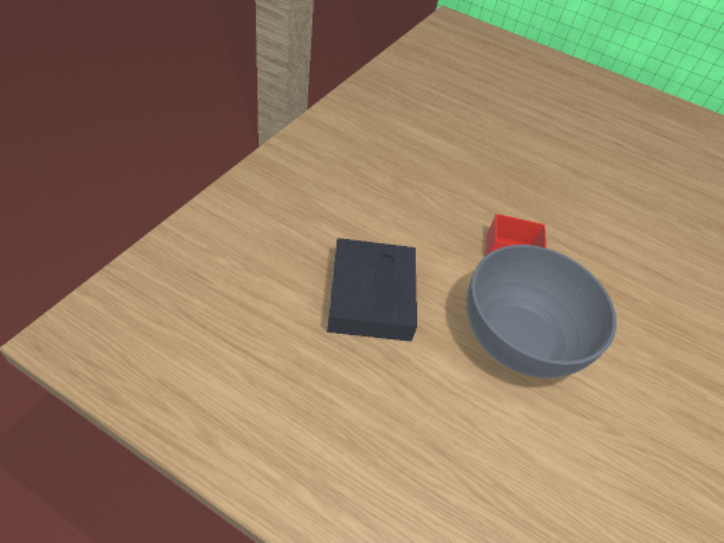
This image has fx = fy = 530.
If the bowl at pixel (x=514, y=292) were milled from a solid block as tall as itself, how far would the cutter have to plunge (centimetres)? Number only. 6.8
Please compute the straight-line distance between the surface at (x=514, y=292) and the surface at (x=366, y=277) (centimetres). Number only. 18.1
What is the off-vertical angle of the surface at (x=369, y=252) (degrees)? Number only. 90
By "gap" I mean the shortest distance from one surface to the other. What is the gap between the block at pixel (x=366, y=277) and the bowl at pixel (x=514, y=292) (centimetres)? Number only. 5.4
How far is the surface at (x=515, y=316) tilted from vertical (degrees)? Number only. 90
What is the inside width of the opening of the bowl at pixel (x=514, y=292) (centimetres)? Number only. 14.7
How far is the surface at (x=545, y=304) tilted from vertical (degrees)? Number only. 47
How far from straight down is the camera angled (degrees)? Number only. 40
